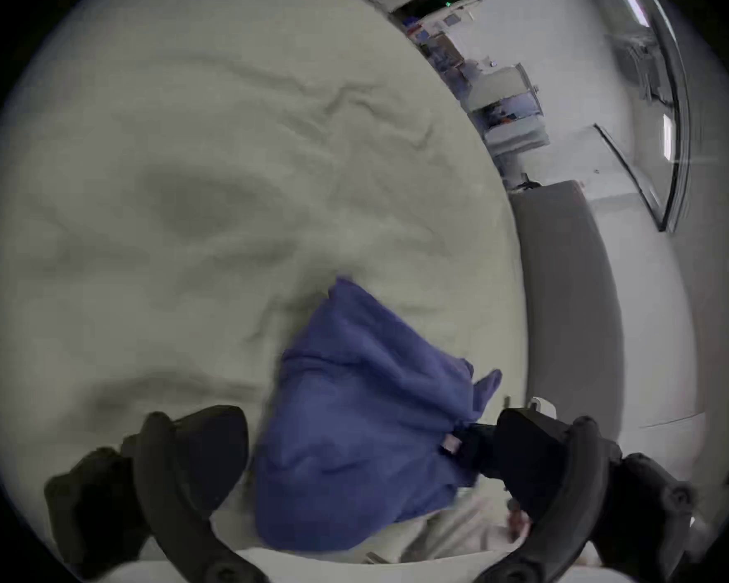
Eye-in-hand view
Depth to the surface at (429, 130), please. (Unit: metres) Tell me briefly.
The distance between the lens and the surface at (429, 130) is 0.382 metres.

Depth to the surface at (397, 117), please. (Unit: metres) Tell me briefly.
The distance between the lens and the surface at (397, 117) is 0.293 metres.

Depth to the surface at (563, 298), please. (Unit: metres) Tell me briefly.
The distance between the lens and the surface at (563, 298) is 0.841 metres.

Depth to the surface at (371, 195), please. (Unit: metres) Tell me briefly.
The distance between the lens and the surface at (371, 195) is 0.232 metres.

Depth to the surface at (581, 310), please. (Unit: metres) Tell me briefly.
The distance between the lens and the surface at (581, 310) is 0.761 metres.

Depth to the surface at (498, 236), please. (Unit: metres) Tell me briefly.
The distance between the lens and the surface at (498, 236) is 0.743 metres.

